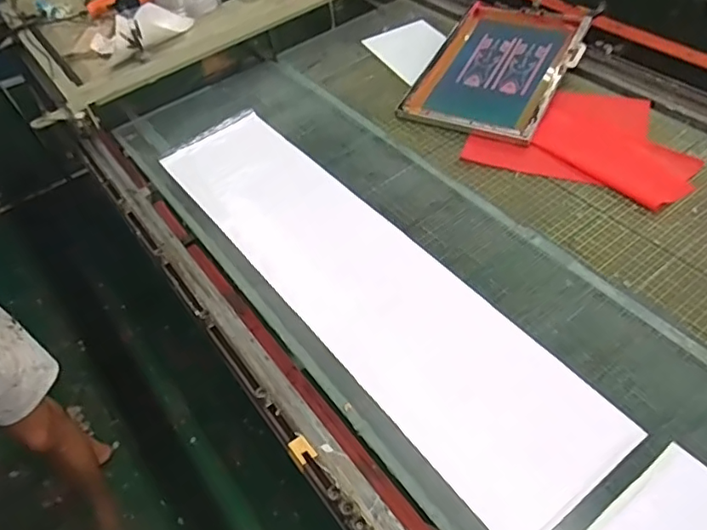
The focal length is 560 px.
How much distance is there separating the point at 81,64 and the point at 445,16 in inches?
46.46

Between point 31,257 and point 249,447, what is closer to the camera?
point 249,447

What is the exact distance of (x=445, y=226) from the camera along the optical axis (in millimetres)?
1306

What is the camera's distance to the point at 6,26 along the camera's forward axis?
200.4 centimetres

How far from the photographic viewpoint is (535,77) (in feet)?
5.210

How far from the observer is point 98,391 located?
80.03 inches

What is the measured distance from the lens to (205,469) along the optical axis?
1.756m

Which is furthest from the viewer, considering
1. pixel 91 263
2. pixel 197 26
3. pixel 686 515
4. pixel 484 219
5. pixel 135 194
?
pixel 91 263

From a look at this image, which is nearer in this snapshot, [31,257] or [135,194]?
[135,194]

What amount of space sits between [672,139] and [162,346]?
1.776 m

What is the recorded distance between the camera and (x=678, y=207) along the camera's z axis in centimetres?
127.1

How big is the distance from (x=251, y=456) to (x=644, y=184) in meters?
1.351

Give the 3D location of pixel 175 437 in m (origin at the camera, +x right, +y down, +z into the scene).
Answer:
(-0.584, 0.569, 1.849)

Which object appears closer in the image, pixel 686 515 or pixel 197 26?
pixel 686 515

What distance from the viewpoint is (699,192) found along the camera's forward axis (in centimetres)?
129.1

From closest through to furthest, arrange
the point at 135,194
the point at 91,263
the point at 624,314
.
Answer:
the point at 624,314, the point at 135,194, the point at 91,263

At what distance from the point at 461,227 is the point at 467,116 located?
0.439 m

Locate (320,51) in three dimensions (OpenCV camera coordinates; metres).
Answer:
(-0.117, -0.764, 2.007)

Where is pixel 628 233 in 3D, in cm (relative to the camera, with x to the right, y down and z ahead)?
(62.3, -7.1, 124.0)

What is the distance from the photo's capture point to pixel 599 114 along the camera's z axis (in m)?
1.441

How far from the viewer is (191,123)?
1.788 m

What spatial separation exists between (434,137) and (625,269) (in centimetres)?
62.6

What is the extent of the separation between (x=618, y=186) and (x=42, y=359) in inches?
56.51
